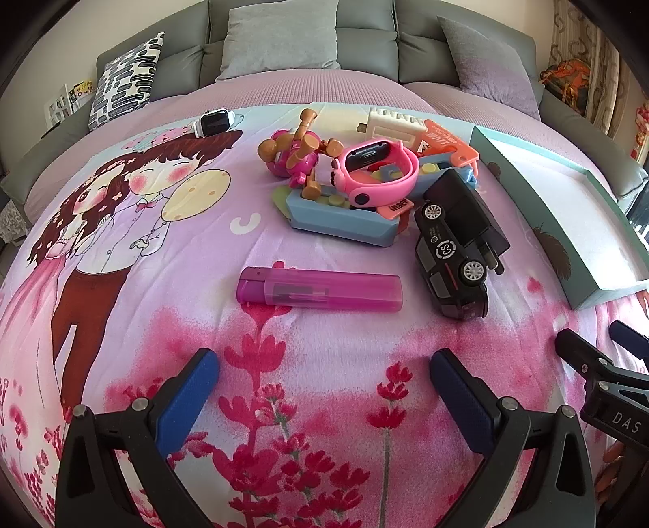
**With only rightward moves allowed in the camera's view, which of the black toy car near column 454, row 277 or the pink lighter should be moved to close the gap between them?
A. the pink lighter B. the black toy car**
A. the pink lighter

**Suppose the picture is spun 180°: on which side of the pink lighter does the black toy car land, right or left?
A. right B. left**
B. left

